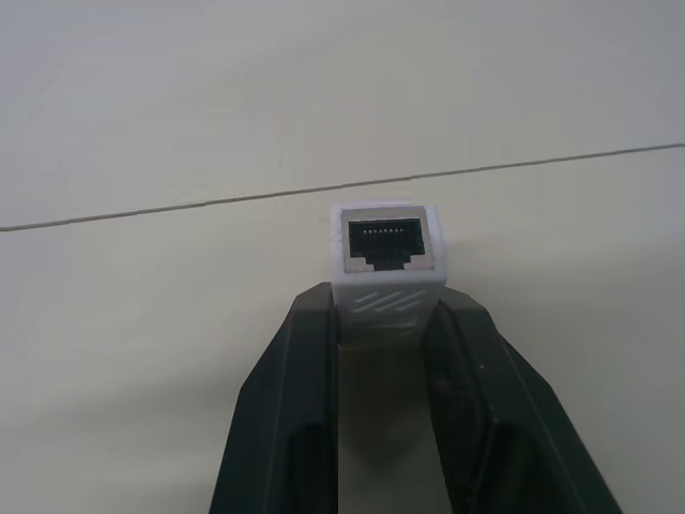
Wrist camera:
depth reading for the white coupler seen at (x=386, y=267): 3.0 inches
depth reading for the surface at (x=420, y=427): 3.4 inches
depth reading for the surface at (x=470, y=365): 2.6 inches
